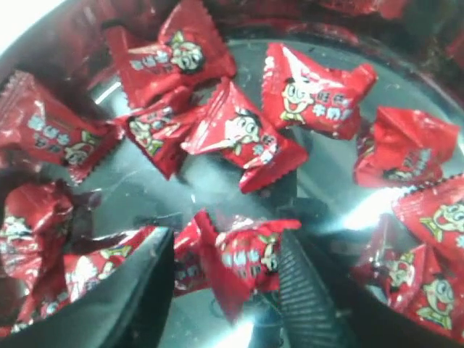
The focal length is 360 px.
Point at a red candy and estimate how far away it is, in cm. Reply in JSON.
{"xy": [308, 94], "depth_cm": 11.9}
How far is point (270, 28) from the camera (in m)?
0.132
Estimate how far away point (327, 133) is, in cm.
12.7
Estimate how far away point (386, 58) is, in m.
0.126
